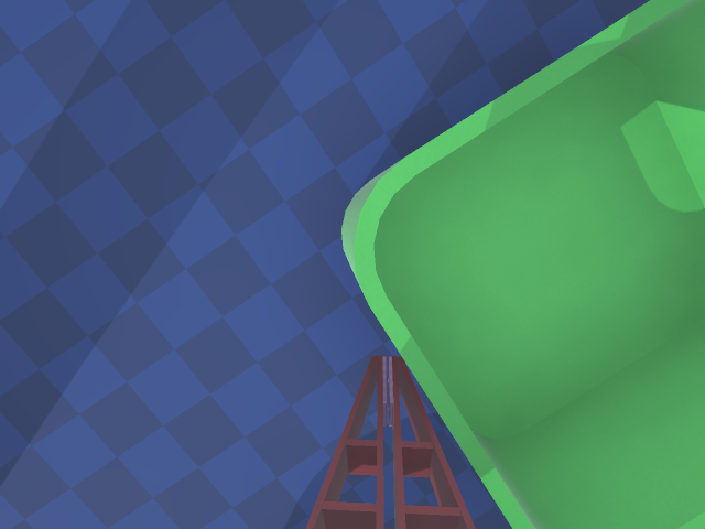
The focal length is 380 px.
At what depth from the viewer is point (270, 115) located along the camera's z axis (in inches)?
5.23

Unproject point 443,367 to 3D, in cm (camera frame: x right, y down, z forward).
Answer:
(3.5, 4.0, 14.7)

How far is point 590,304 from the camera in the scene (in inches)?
5.83

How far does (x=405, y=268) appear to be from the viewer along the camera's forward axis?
0.462 ft

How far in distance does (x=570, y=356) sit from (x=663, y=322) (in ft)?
0.130

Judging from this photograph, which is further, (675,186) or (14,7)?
(675,186)

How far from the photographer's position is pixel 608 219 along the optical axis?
14.4cm

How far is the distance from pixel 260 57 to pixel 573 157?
0.116 m

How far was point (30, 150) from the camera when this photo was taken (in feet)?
0.423

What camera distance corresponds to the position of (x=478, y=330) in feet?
0.479

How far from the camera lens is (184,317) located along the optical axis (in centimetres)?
14.0

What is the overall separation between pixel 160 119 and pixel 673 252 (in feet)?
0.639

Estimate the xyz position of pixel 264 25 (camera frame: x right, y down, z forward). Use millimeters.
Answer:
(-29, -80, 129)

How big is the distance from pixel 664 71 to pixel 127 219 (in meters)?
0.191

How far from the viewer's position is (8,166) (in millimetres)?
129
